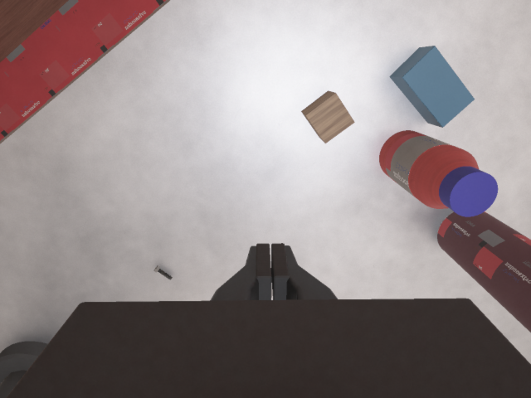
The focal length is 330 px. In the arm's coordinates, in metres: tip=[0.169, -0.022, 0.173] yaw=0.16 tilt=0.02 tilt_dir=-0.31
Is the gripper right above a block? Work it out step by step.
Block: pixel (432, 86)
Where the gripper would land: (261, 168)
Offset right in the image ≈ 0.132 m
Offset up in the image ≈ 0.071 m
Image right, in the arm's axes = (cos(yaw), sin(yaw)) = (cos(0.16), sin(0.16)) = (0.987, 0.159)
Image up, in the arm's axes = (-sin(yaw), cos(yaw)) = (-0.159, 0.987)
Move = offset right × image right + offset up × image up = 0.132 × (0.987, 0.159) + 0.071 × (-0.159, 0.987) = (0.119, 0.091) m
Target = tip + move = (0.169, -0.022) + (0.119, 0.091) = (0.288, 0.069) m
Distance to move = √(0.119² + 0.091²) = 0.150 m
Lined up (within 0.02 m)? 0.150 ≥ 0.02, so no
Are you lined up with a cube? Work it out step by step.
Cube: pixel (328, 116)
Where the gripper would land: (261, 168)
Offset right in the image ≈ 0.052 m
Offset up in the image ≈ 0.049 m
Image right, in the arm's axes = (cos(yaw), sin(yaw)) = (cos(0.16), sin(0.16)) = (0.987, 0.159)
Image up, in the arm's axes = (-sin(yaw), cos(yaw)) = (-0.159, 0.987)
Move = offset right × image right + offset up × image up = 0.052 × (0.987, 0.159) + 0.049 × (-0.159, 0.987) = (0.044, 0.057) m
Target = tip + move = (0.169, -0.022) + (0.044, 0.057) = (0.213, 0.035) m
Distance to move = √(0.044² + 0.057²) = 0.072 m
Lined up (within 0.02 m)? 0.072 ≥ 0.02, so no
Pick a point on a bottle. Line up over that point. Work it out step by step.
Bottle: pixel (437, 173)
Where the gripper would land: (261, 168)
Offset right in the image ≈ 0.115 m
Offset up in the image ≈ 0.019 m
Image right, in the arm's axes = (cos(yaw), sin(yaw)) = (cos(0.16), sin(0.16)) = (0.987, 0.159)
Image up, in the arm's axes = (-sin(yaw), cos(yaw)) = (-0.159, 0.987)
Move = offset right × image right + offset up × image up = 0.115 × (0.987, 0.159) + 0.019 × (-0.159, 0.987) = (0.110, 0.037) m
Target = tip + move = (0.169, -0.022) + (0.110, 0.037) = (0.279, 0.015) m
Distance to move = √(0.110² + 0.037²) = 0.116 m
Lined up before moving (within 0.02 m)? 0.116 ≥ 0.02, so no
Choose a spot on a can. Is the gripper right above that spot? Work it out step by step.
Can: pixel (492, 259)
Where the gripper would land: (261, 168)
Offset right in the image ≈ 0.177 m
Offset up in the image ≈ -0.054 m
Image right, in the arm's axes = (cos(yaw), sin(yaw)) = (cos(0.16), sin(0.16)) = (0.987, 0.159)
Image up, in the arm's axes = (-sin(yaw), cos(yaw)) = (-0.159, 0.987)
Move = offset right × image right + offset up × image up = 0.177 × (0.987, 0.159) + (-0.054) × (-0.159, 0.987) = (0.183, -0.025) m
Target = tip + move = (0.169, -0.022) + (0.183, -0.025) = (0.352, -0.047) m
Distance to move = √(0.183² + (-0.025)²) = 0.185 m
Lined up (within 0.02 m)? 0.185 ≥ 0.02, so no
